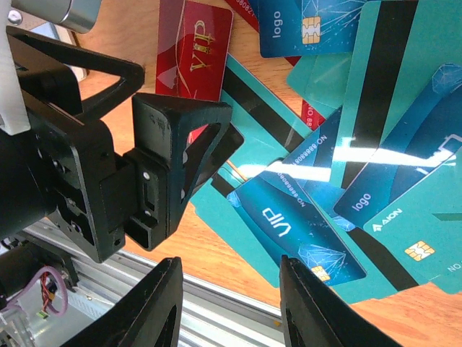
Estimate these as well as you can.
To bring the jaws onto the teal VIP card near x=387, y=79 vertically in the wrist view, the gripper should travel six centimetres up.
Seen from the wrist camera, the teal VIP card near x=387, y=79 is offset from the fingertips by seven centimetres right.
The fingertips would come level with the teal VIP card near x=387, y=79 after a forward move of five centimetres.
